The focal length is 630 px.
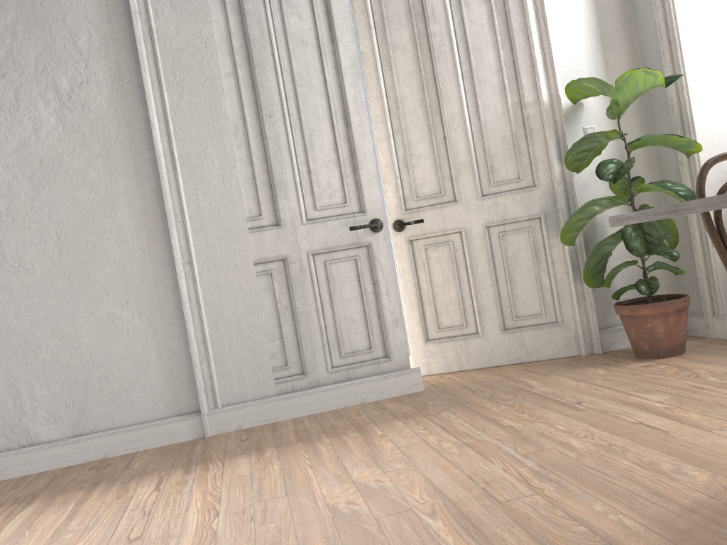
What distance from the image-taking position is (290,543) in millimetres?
1827

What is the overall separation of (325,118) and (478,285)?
140cm

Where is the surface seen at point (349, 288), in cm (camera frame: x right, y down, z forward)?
(-8, 6, 363)

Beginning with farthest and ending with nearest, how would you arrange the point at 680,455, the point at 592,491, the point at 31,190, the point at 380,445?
the point at 31,190, the point at 380,445, the point at 680,455, the point at 592,491

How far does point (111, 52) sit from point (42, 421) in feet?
6.48

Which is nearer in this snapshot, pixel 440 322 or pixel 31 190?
pixel 31 190

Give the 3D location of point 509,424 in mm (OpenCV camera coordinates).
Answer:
(618, 619, 2665)

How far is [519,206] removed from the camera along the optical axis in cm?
390

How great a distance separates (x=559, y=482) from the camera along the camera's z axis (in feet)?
6.36

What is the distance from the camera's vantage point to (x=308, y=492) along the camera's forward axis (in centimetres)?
224

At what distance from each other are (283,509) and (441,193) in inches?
95.5

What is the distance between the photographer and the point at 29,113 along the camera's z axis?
3.28 m

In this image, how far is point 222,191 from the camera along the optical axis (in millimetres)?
3461

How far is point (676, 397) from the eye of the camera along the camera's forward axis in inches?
104

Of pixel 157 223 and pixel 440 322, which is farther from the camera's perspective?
pixel 440 322

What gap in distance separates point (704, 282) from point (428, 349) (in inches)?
66.4

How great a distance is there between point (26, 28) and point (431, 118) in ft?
7.60

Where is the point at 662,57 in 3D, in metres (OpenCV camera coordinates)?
(1.76, -1.30, 3.71)

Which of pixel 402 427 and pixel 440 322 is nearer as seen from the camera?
pixel 402 427

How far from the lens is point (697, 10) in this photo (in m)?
3.63

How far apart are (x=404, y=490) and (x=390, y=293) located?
167cm

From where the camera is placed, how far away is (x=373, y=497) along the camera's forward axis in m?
2.09

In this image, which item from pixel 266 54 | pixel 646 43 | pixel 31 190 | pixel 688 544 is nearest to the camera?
pixel 688 544
